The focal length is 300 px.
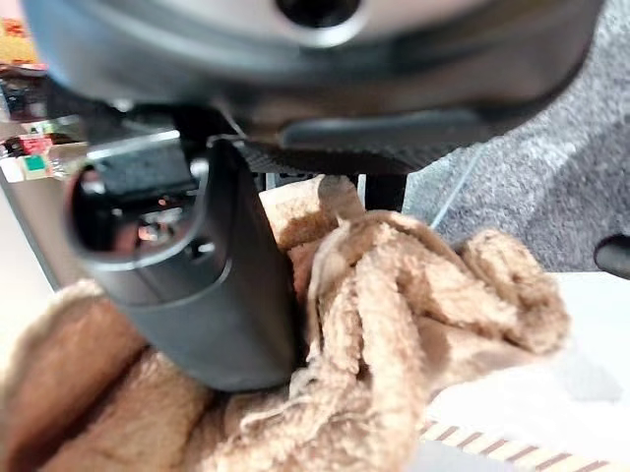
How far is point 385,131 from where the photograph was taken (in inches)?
2.35

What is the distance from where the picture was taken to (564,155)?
0.468 metres

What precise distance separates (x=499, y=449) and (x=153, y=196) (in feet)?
3.279

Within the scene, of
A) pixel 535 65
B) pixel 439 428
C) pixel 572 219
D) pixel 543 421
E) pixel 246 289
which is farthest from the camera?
pixel 439 428

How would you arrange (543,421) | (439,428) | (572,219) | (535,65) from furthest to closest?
(439,428) > (543,421) > (572,219) > (535,65)

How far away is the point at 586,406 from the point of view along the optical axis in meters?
0.575

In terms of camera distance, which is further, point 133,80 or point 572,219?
point 572,219

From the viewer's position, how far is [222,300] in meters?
0.068

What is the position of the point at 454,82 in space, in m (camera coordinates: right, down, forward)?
(0.024, -0.027, 0.050)

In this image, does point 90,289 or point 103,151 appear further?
point 90,289

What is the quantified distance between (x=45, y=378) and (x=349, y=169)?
0.098 metres

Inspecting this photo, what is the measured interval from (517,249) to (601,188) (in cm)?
54.2

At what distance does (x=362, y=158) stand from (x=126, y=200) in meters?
0.056

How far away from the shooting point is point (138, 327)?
0.230ft

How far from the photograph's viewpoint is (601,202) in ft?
1.504

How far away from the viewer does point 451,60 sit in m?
0.047

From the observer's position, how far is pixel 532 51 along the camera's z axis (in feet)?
0.149

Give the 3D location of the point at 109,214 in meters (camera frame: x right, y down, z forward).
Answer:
(-0.041, -0.006, 0.061)

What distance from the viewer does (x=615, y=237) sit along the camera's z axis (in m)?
0.457

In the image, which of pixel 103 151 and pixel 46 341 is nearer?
pixel 103 151

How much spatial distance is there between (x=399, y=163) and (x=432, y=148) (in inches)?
0.41

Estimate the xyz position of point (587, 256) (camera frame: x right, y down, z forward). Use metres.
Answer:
(0.456, 0.018, 0.492)

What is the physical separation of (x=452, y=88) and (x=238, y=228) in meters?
0.048
